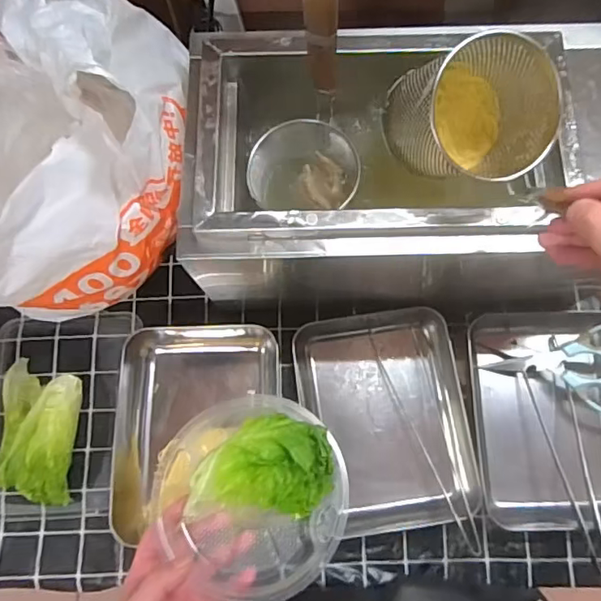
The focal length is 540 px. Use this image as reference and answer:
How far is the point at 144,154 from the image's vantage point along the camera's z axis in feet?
1.67

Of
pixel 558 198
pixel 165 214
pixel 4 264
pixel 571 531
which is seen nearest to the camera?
pixel 558 198

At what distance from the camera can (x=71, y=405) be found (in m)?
0.69

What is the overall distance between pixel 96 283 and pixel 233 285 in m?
0.18

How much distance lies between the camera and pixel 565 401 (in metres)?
0.70

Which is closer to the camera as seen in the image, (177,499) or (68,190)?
(177,499)

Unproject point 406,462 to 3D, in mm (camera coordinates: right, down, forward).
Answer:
(134, 202, 689)

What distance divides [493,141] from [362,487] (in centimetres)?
43.1

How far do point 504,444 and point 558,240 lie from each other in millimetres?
389

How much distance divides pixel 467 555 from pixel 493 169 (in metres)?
0.46

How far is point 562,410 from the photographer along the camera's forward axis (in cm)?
70.4

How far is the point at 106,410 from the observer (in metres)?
0.73

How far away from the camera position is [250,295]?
0.74 m

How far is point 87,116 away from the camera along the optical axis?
497 millimetres

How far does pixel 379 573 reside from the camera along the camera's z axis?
666 millimetres

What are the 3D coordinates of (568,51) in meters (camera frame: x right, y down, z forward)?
(0.274, -0.254, 0.533)

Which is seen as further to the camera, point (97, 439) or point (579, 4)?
point (97, 439)

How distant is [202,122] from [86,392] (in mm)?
396

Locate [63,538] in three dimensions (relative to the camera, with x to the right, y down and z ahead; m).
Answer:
(-0.295, 0.296, 0.707)

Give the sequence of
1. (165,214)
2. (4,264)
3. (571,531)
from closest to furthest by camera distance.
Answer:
(4,264) → (165,214) → (571,531)

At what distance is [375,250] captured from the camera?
0.57 metres

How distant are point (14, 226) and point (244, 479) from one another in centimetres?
30.6
